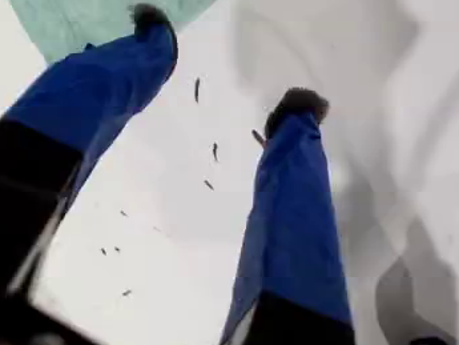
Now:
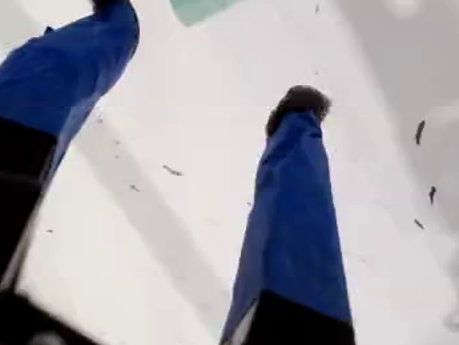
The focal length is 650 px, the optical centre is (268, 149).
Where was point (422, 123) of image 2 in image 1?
[198, 81]
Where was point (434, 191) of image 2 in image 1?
[216, 147]
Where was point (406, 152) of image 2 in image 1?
[189, 106]
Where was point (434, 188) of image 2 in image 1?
[216, 145]
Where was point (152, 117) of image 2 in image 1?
out of view
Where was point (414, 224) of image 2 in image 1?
[205, 180]
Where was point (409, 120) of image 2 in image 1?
[187, 74]
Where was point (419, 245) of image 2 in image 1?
[213, 202]
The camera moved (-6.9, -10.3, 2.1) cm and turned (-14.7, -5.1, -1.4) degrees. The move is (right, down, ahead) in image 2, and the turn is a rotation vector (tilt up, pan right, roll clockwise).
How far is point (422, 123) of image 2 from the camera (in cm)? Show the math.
Same point in image 1: (198, 81)
Lens distortion: small
Corrected for the turn = (198, 81) rotated by (14.7, 5.1, 1.4) degrees = (258, -97)
Shift in y = -97 - 123 = -220 px
Pixels from centre = -97 - 149 = -246 px
Depth = (focal length × move down - pixels from centre × move ahead) / shift = (650 × (-10.3) - (-246) × 2.1) / (-220) = (-6695 - (-516.6)) / (-220) = -6178.4 / (-220) = 28.1 cm
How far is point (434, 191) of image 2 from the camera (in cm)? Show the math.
Same point in image 1: (216, 147)
Lens distortion: small
Corrected for the turn = (216, 147) rotated by (14.7, 5.1, 1.4) degrees = (276, -24)
Shift in y = -24 - 191 = -215 px
Pixels from centre = -24 - 149 = -173 px
Depth = (focal length × move down - pixels from centre × move ahead) / shift = (650 × (-10.3) - (-173) × 2.1) / (-215) = (-6695 - (-363.3)) / (-215) = -6331.7 / (-215) = 29.4 cm
